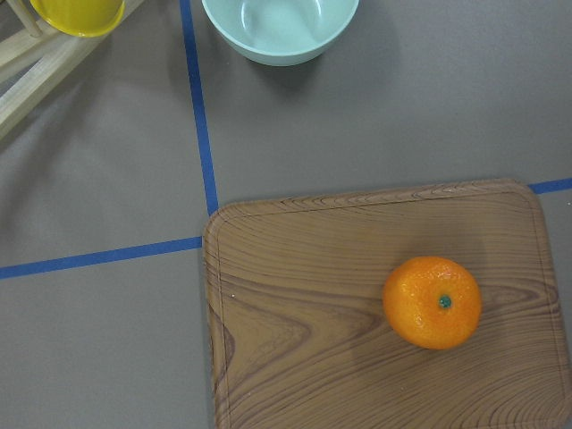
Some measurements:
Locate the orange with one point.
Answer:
[433, 302]
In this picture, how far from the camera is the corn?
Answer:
corn not visible
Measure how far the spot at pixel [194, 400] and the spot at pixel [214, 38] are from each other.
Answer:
32.8 centimeters
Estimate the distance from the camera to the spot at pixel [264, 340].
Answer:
34.3 centimeters
